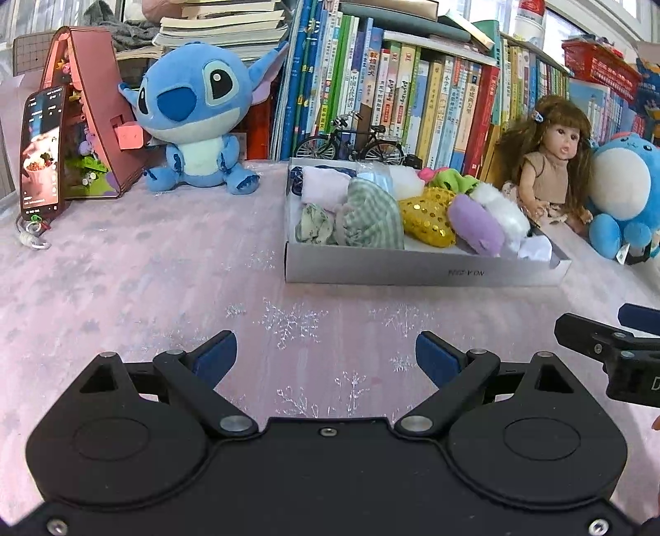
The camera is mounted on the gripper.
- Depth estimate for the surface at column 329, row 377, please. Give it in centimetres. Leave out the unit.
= 17.2
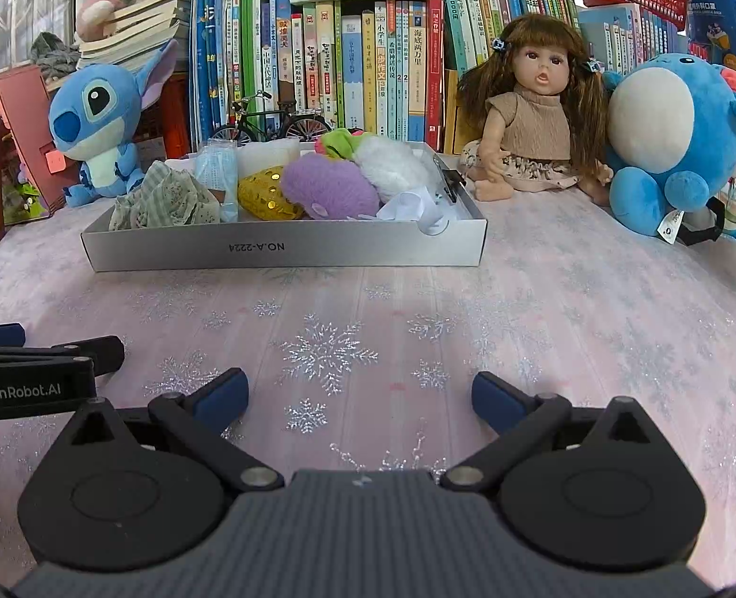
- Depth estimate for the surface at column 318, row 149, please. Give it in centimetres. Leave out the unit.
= 33.1
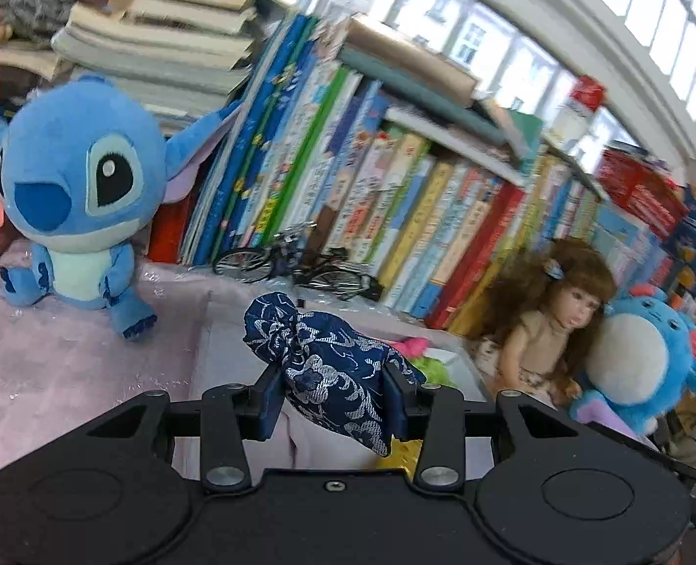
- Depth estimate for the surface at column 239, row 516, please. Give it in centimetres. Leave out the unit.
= 4.7
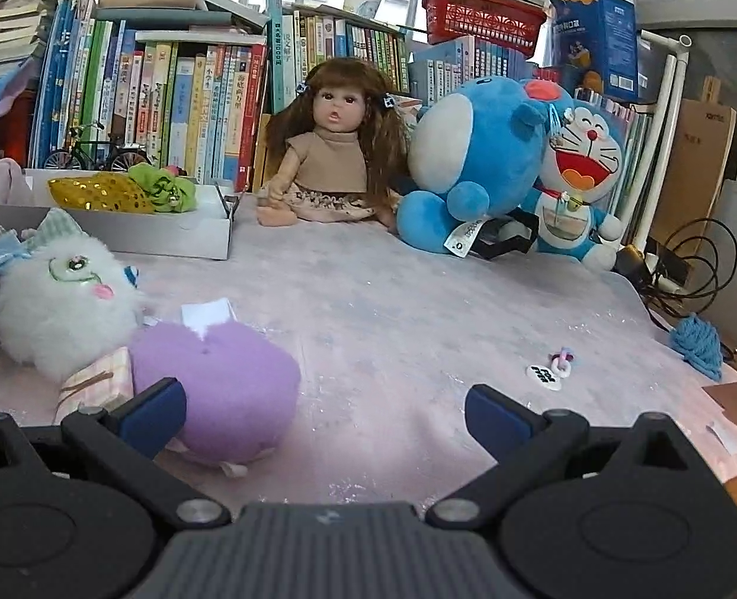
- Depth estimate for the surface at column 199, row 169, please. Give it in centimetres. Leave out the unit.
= 63.1
